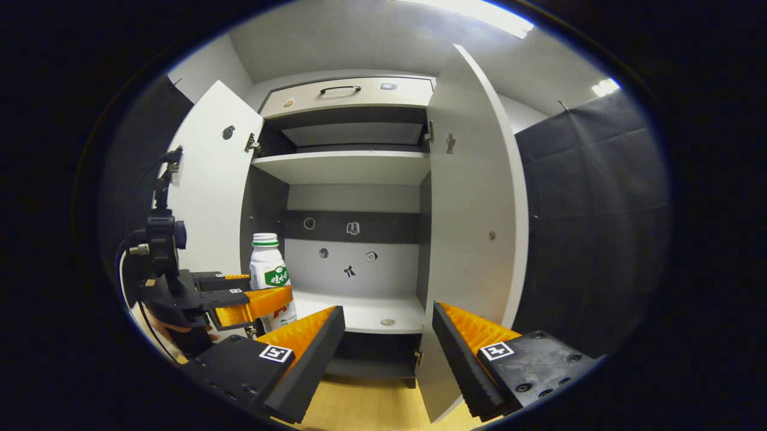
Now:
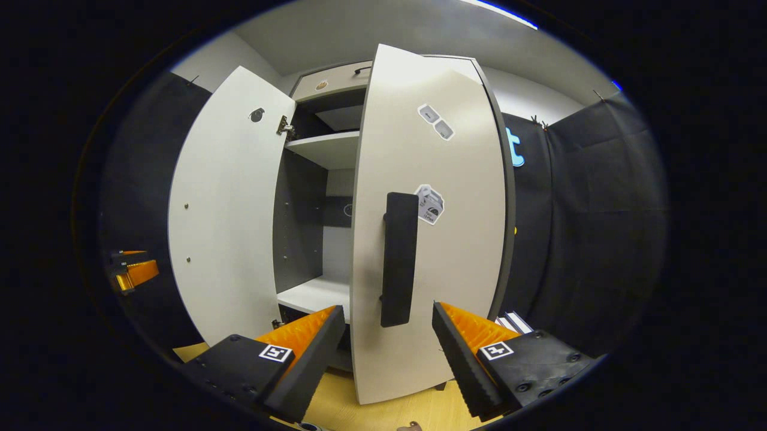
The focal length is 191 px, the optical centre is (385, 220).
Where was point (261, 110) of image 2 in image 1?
[232, 127]
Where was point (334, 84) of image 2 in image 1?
[301, 103]
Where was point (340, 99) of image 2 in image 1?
[306, 118]
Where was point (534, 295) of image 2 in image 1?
hidden
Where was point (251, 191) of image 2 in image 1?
[221, 206]
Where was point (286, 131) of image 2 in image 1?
[253, 149]
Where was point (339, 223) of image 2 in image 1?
[300, 236]
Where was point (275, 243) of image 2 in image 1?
[243, 256]
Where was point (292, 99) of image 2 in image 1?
[261, 116]
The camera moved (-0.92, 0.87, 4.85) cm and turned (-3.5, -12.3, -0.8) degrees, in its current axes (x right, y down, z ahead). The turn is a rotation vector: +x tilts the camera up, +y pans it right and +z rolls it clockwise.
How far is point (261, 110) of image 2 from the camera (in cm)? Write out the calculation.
In image 1: (232, 127)
Lens distortion: too large to triangulate
Depth ≈ 29.3 cm
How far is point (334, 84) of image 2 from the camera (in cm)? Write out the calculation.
In image 1: (301, 103)
Lens distortion: too large to triangulate
Depth ≈ 35.8 cm
